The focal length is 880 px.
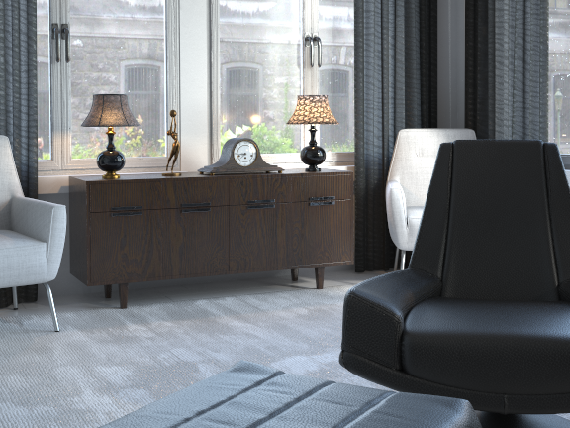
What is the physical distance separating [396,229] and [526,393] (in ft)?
7.69

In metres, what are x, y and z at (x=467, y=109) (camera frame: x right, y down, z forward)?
(1.06, -0.61, 5.09)

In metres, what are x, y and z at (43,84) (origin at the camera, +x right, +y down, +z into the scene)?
(-1.22, -0.65, 4.33)

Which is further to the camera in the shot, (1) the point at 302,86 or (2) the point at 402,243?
(1) the point at 302,86

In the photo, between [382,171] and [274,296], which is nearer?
[274,296]

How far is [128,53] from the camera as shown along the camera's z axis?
14.8 ft

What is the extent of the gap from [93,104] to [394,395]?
2751 mm

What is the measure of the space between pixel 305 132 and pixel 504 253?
2.37 metres

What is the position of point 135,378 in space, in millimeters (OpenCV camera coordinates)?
(-512, 559, 3036)

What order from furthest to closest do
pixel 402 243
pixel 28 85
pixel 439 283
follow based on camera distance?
pixel 402 243
pixel 28 85
pixel 439 283

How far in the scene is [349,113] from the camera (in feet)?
16.8

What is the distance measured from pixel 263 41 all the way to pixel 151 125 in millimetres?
800

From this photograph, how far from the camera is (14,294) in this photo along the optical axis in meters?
4.10

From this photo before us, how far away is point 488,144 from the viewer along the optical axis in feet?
9.31

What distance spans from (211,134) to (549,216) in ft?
7.81

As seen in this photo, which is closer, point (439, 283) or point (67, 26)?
point (439, 283)

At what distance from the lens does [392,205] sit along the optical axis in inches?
178

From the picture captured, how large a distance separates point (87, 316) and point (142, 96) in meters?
1.23

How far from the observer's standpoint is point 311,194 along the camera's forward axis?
447 cm

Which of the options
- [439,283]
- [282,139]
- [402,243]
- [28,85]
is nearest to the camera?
[439,283]

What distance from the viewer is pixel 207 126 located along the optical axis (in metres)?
4.72

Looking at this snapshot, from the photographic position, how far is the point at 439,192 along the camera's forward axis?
2815 millimetres

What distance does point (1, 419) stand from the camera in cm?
263
